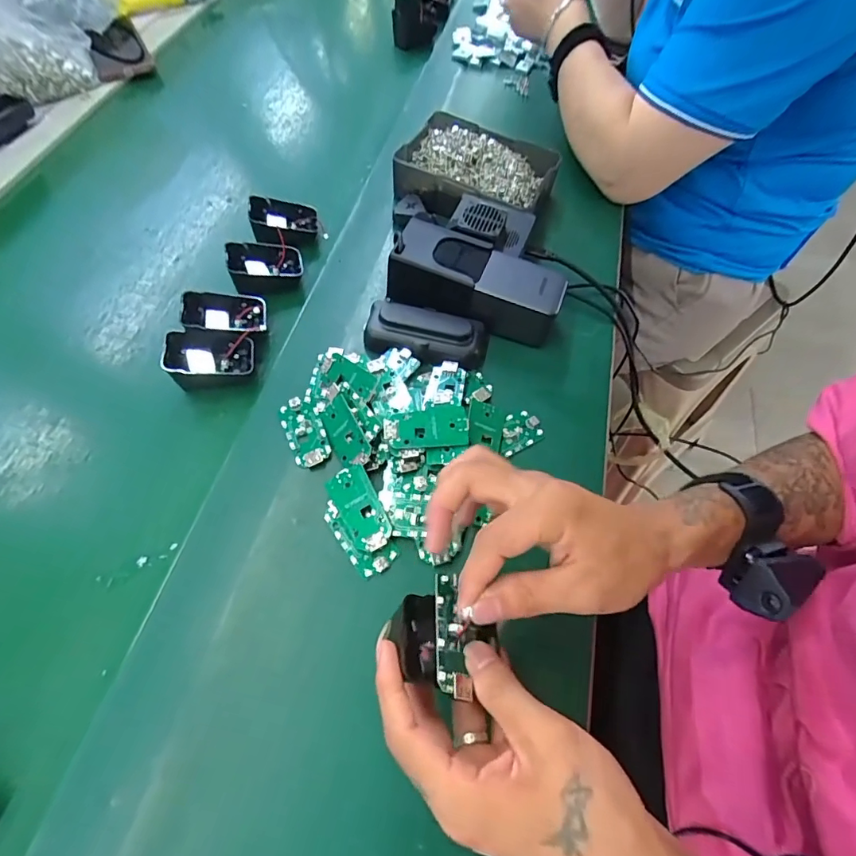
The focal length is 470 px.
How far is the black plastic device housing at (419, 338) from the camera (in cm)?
42.7
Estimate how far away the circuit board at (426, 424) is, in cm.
36.7
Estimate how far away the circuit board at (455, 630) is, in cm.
25.7
